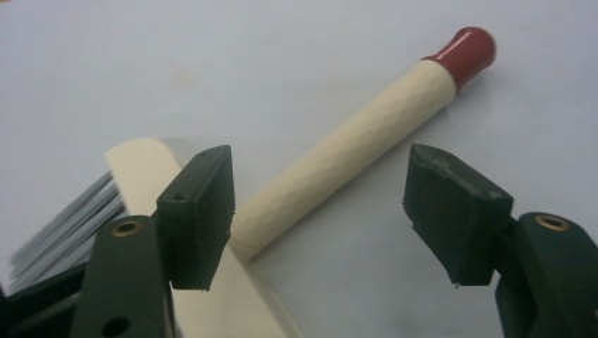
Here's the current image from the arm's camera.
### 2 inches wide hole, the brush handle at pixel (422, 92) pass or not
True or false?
True

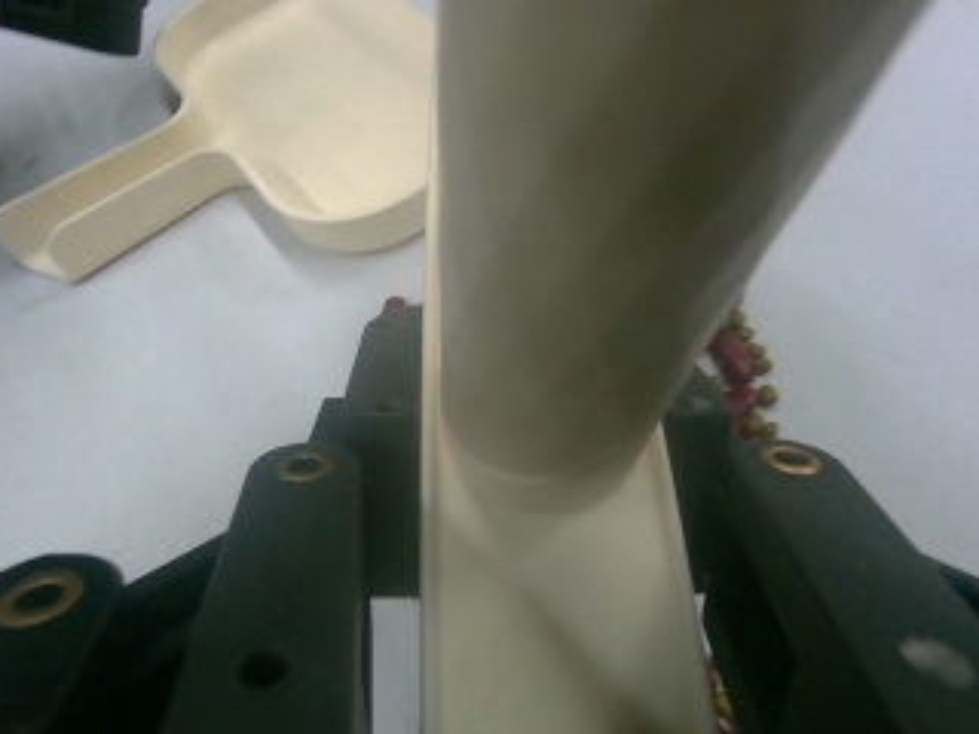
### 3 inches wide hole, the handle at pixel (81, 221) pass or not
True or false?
True

